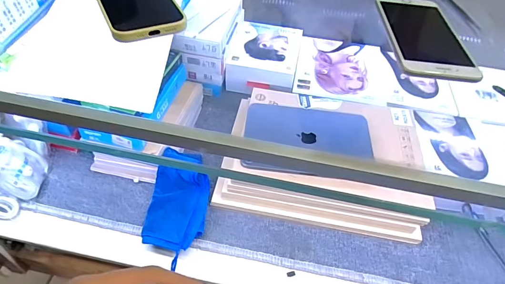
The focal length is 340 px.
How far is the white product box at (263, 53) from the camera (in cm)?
72.5
